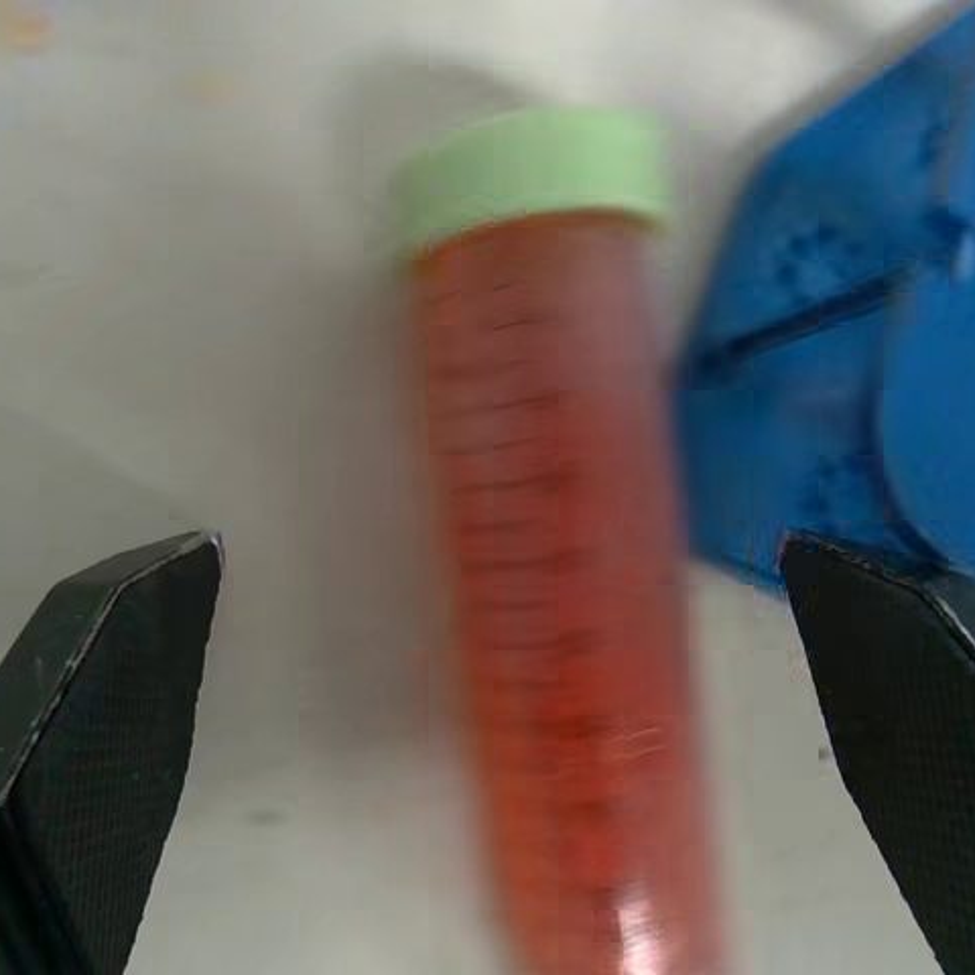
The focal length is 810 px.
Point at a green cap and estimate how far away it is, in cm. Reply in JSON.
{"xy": [535, 169], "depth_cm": 9.5}
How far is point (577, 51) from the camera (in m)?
0.12
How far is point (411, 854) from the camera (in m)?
0.11
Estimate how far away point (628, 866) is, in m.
0.10
